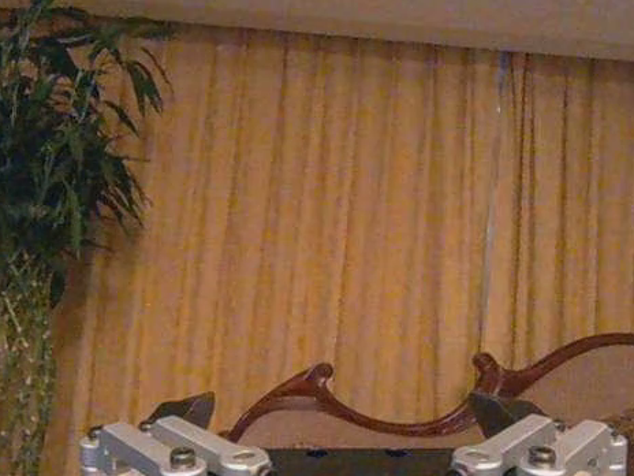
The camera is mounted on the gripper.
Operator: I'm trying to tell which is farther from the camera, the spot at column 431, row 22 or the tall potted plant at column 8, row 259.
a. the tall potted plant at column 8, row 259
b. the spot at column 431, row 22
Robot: b.
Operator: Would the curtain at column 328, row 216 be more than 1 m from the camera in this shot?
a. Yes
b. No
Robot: a.
